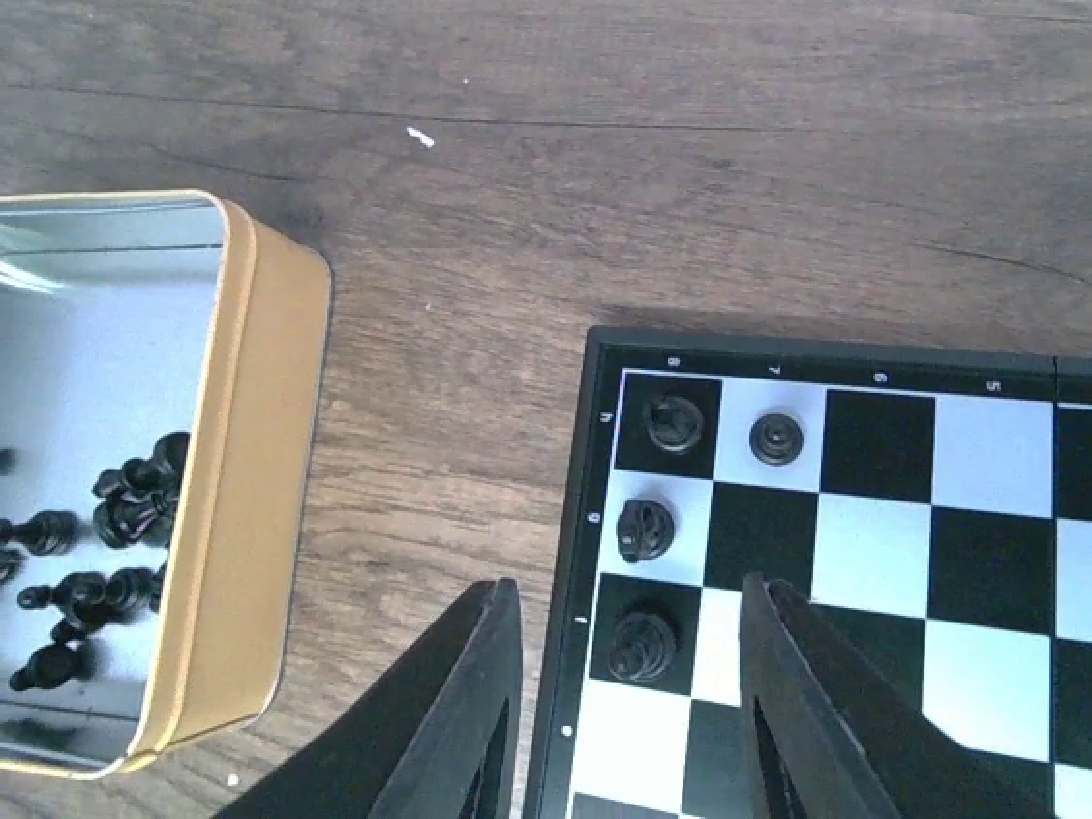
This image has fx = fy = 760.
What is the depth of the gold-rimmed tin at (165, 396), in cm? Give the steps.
Physical size ~ 17.9 cm
Endpoints: (165, 190), (165, 752)
Size in the image = 752 - 190 = 562 px
Distance = focal length * physical size / size in the image = 760 * 17.9 / 562 = 24.2 cm
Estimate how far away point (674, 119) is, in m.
0.280
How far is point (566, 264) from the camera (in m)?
0.277
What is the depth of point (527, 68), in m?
0.300
